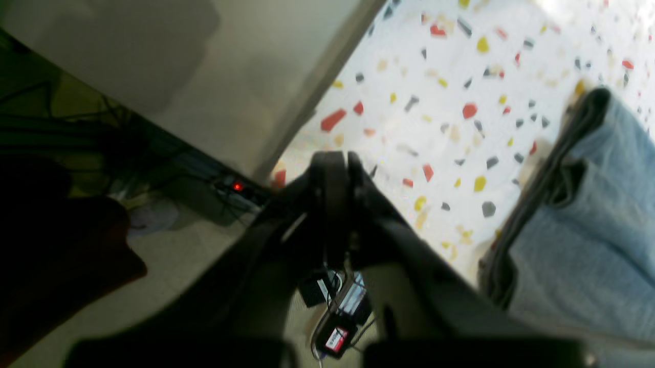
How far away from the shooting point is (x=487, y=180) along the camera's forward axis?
0.230 meters

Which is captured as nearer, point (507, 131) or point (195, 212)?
point (507, 131)

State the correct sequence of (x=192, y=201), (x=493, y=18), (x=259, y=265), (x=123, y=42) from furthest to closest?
(x=192, y=201), (x=493, y=18), (x=123, y=42), (x=259, y=265)

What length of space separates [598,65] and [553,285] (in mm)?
199

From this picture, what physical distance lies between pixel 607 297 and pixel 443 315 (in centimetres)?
33.4

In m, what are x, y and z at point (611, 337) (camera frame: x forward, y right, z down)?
(0.267, 0.274, 0.148)

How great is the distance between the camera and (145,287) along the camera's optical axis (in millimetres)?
916

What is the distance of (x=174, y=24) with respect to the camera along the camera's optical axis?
0.180 m

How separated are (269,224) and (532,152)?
0.808ft

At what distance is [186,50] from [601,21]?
336mm

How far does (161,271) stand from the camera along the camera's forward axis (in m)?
0.921

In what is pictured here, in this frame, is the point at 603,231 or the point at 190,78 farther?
the point at 603,231

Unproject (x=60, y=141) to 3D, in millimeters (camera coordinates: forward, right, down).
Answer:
(527, -524, -88)

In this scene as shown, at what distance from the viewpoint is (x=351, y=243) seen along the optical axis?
98mm

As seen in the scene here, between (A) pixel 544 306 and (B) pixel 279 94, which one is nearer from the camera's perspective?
(B) pixel 279 94

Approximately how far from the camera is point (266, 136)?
0.639 ft

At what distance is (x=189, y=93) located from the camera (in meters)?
0.184

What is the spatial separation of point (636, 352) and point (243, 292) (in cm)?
41.0

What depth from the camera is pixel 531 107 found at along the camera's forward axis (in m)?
0.230

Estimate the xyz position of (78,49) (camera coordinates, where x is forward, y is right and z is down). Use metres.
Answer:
(0.171, -0.159, -0.086)

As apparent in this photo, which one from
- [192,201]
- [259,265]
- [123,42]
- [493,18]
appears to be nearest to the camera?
[259,265]

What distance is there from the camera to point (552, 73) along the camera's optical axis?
9.06 inches

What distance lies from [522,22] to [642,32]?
0.415 ft
